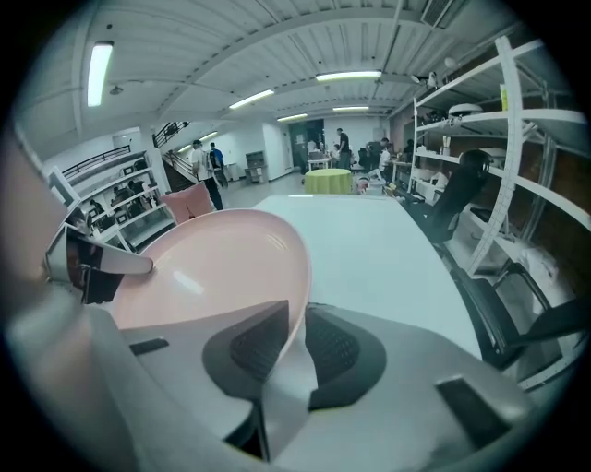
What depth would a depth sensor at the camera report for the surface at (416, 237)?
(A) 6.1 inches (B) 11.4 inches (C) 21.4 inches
(B)
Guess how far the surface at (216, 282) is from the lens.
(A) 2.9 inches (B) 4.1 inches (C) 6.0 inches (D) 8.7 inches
(C)
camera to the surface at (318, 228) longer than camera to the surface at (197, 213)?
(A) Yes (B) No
(B)
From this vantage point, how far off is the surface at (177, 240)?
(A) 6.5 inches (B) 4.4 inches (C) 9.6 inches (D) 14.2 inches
(A)
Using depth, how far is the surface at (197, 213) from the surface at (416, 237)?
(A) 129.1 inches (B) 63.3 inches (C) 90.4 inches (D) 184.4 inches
(C)
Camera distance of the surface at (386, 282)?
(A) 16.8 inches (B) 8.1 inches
(B)
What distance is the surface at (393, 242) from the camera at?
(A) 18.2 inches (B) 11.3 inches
(B)
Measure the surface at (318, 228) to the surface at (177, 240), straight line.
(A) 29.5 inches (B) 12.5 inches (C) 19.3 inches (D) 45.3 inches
(B)
